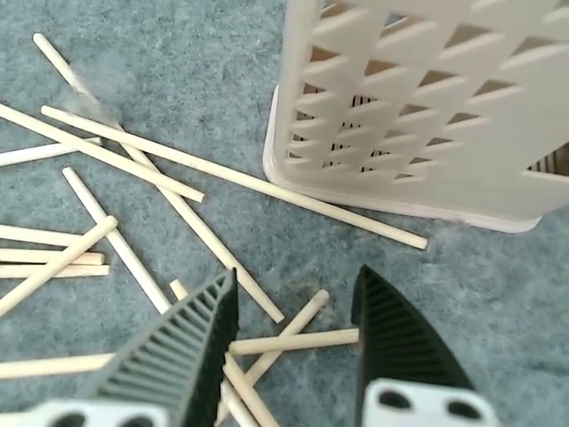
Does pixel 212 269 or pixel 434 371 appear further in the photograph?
pixel 212 269

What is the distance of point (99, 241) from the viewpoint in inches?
7.67

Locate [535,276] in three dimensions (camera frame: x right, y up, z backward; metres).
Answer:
(0.126, -0.030, -0.201)

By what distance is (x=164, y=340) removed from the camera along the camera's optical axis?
9.5cm

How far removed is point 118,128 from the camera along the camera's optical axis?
0.703ft

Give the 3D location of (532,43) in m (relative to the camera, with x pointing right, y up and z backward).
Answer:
(0.065, 0.045, -0.104)

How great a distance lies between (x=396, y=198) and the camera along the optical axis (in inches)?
7.97

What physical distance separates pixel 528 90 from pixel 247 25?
17.3 centimetres

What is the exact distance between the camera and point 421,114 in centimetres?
13.6

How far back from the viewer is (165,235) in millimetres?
199

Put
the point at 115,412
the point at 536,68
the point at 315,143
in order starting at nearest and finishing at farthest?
the point at 115,412 < the point at 536,68 < the point at 315,143

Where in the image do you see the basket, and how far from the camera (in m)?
(427, 116), 0.137 m

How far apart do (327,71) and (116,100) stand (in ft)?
0.47

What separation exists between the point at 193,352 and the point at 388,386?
0.142ft

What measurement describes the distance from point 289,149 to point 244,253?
5.7 cm

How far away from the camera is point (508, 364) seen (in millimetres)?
188

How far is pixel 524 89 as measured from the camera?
0.12 meters
